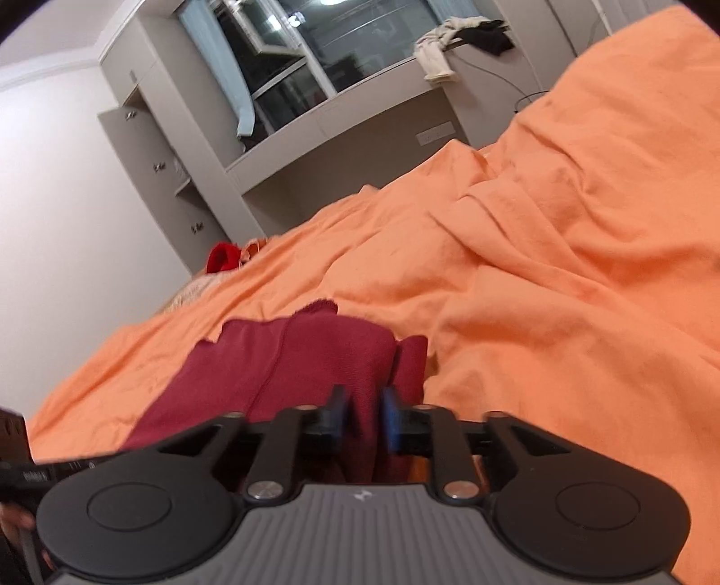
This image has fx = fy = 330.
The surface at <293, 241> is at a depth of 673 mm.
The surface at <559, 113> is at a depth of 281 mm.
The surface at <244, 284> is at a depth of 654 mm.
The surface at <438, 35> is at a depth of 1251 mm.
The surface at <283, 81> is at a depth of 2085 mm.
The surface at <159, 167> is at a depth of 1956 mm.
